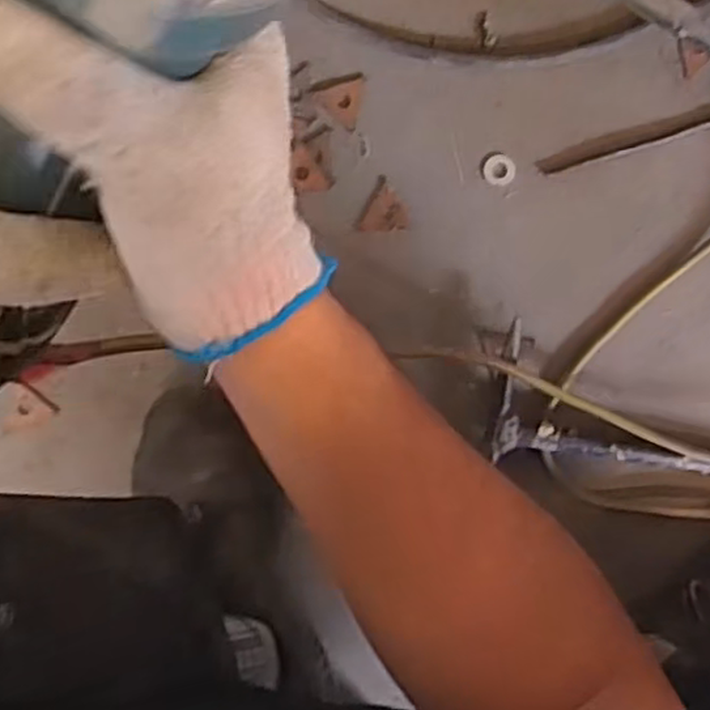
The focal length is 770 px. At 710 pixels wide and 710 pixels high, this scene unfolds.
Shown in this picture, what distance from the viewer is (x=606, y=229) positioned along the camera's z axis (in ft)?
1.828

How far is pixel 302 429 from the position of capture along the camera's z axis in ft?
0.864

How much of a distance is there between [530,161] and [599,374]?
0.171m

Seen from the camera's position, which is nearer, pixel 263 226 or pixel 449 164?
pixel 263 226

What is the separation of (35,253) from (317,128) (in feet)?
1.214

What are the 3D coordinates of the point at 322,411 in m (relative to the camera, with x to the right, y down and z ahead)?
(-0.009, 0.017, 0.259)

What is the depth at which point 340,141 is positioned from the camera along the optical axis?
0.561 meters

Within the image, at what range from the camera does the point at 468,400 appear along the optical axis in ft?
1.953

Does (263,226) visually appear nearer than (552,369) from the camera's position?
Yes

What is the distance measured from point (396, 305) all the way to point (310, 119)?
0.501 feet

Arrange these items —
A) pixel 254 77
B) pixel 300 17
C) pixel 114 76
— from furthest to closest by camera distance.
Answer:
pixel 300 17, pixel 254 77, pixel 114 76

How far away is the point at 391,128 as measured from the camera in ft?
1.822

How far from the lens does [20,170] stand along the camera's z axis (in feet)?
0.729

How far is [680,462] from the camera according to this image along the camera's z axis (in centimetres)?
56.5

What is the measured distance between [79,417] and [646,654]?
447 mm

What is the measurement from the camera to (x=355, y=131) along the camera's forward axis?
55.9 cm

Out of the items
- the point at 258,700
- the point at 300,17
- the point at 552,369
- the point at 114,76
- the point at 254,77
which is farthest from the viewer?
the point at 552,369

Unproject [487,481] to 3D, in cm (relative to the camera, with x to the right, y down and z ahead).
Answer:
(4.9, 4.5, 28.9)

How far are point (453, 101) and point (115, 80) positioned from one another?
0.403 meters

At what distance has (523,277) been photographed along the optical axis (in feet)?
1.882

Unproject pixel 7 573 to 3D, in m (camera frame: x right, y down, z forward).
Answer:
(-0.122, 0.075, 0.316)

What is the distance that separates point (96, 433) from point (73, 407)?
0.026 metres

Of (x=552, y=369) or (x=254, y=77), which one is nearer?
(x=254, y=77)
